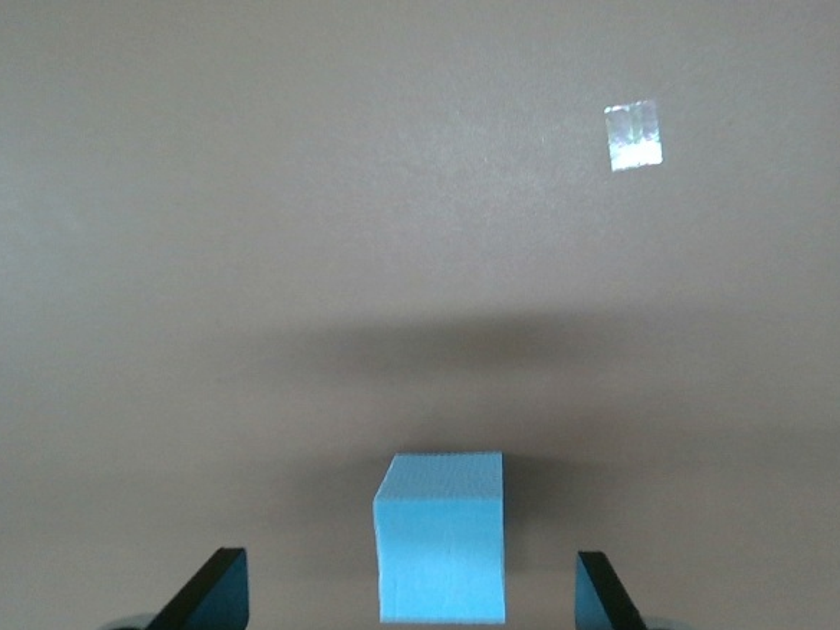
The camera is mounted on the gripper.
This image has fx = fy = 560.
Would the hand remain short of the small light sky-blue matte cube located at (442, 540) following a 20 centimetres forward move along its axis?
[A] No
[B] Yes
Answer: A
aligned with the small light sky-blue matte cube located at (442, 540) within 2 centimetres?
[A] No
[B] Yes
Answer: A
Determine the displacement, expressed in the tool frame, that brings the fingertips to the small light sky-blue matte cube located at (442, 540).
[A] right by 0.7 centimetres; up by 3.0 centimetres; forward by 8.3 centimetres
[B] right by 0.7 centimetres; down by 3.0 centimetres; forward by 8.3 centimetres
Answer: B
